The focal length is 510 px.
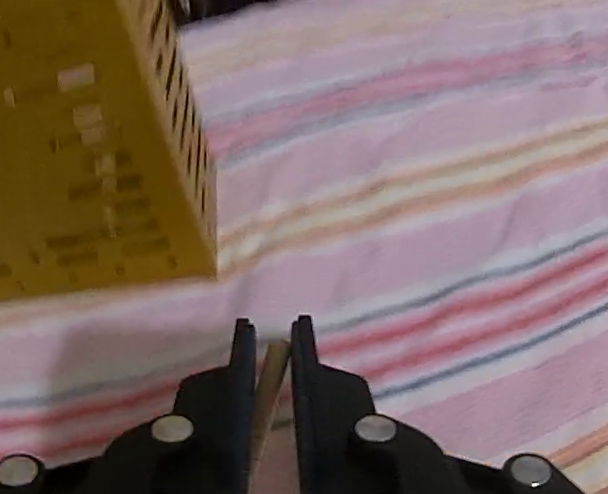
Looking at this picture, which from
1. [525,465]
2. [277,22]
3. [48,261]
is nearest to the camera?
[525,465]

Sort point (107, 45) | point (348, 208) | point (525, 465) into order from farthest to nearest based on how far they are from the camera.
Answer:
point (348, 208), point (107, 45), point (525, 465)

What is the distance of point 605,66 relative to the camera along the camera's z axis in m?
0.27

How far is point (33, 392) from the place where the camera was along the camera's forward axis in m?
0.18

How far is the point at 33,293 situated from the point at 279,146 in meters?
0.14

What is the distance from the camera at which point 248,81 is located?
292 mm

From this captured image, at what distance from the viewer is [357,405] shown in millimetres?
89

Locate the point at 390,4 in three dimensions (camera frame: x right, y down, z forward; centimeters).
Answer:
(6.6, -17.5, 33.6)

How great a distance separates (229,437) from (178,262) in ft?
0.43

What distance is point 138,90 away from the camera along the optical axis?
146 mm

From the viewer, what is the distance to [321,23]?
0.33 meters

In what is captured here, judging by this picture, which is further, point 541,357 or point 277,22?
point 277,22

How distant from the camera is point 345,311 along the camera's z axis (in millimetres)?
187

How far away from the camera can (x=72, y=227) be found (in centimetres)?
18.2

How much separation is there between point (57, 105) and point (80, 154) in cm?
2.0

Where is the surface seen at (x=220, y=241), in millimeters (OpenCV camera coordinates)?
(-36, -2, 218)

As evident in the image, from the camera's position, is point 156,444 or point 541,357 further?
point 541,357

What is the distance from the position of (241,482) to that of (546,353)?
132 mm

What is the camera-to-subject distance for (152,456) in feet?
0.23

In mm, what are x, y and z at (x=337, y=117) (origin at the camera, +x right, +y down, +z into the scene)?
(18, -68, 260)

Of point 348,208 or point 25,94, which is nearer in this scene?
point 25,94

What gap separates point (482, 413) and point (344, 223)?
9.9cm

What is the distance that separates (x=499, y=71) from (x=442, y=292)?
15.9 centimetres
